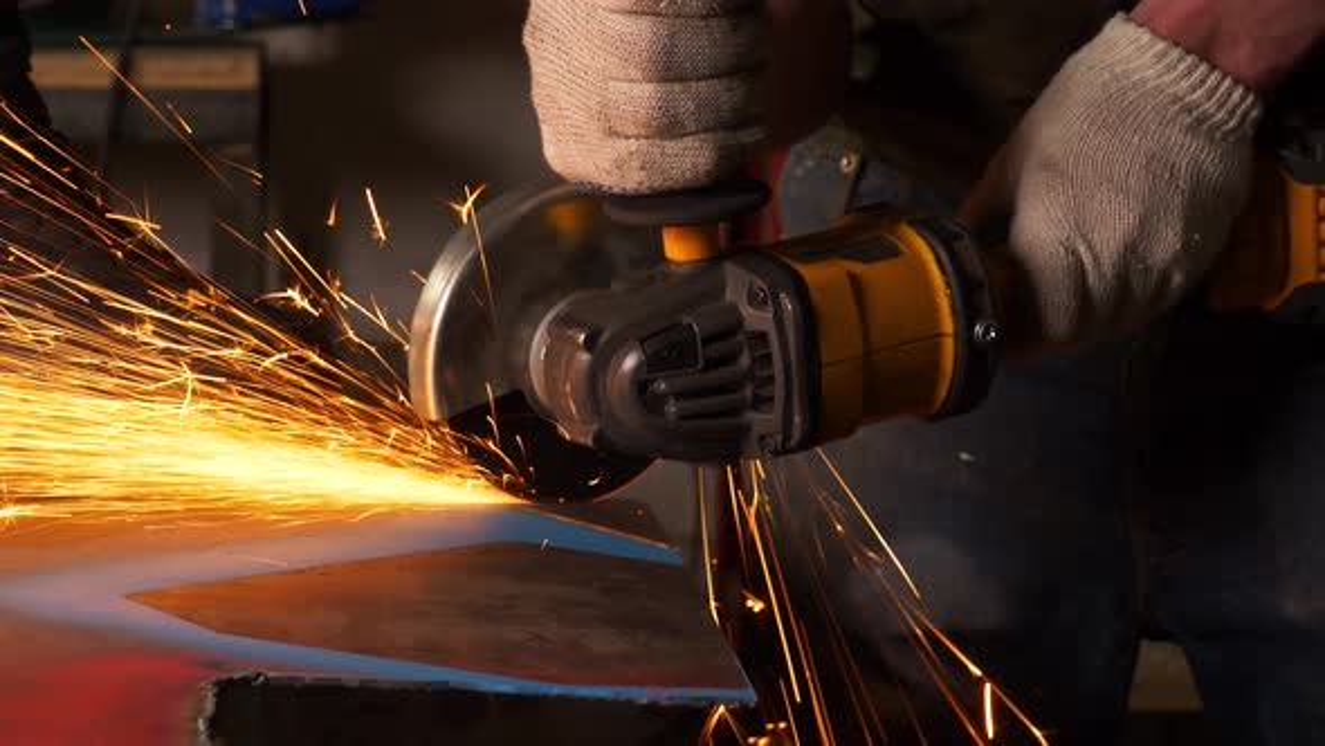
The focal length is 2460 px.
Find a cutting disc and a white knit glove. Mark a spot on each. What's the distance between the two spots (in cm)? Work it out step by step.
Cutting disc: at (504, 324), depth ≈ 103.8 cm
White knit glove: at (1121, 185), depth ≈ 102.4 cm
Difference across the image ≈ 26.4 cm
Depth difference = 103.8 − 102.4 = 1.4 cm
Straight-line distance = √(difference across the image² + depth difference²) = √(26.4² + 1.4²) = 26.4 cm
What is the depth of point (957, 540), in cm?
130.4
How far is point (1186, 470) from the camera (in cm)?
122.6
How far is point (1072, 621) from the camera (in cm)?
128.7
